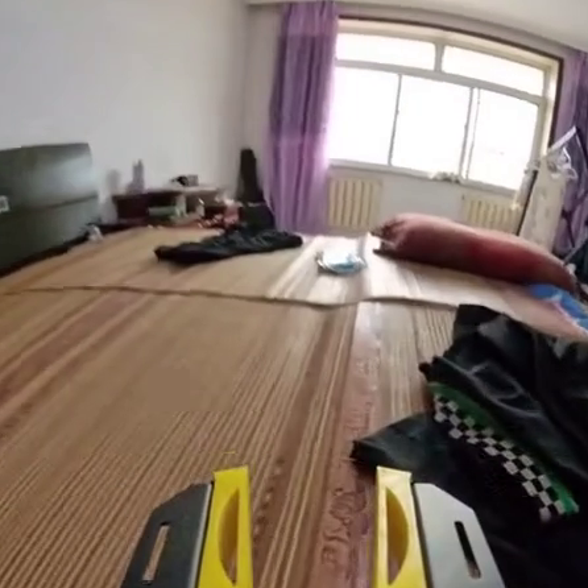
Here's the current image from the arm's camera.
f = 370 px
**I need to know if the surface at [24, 239] is closer than 1 m to the camera.**
No.

**is the surface at [153, 292] further away than 1.4 m from cam**
No.

**What is the depth value of the surface at [413, 139]? Answer in m. Roughly is fine.**
Its depth is about 4.2 m.

**Could you estimate how far the surface at [281, 475] is from the camera? Answer in m. Roughly is fine.**
0.4 m, roughly.

**Looking from the camera, how much further away is the surface at [315, 157] than the surface at [143, 455]? Answer in m. Roughly is fine.**
Roughly 3.7 m farther from the camera.

**the depth at the surface at [512, 121]? Answer in m. Roughly is fine.**
Depth: 3.9 m.

**How far are the surface at [315, 157] and the surface at [143, 455] from each other? Answer in m. Roughly is fine.**
Close to 4.1 m.

**Quick check: how far is the surface at [24, 239] from the surface at [281, 475]? Answer in m. Roughly is fine.**
Close to 2.0 m.

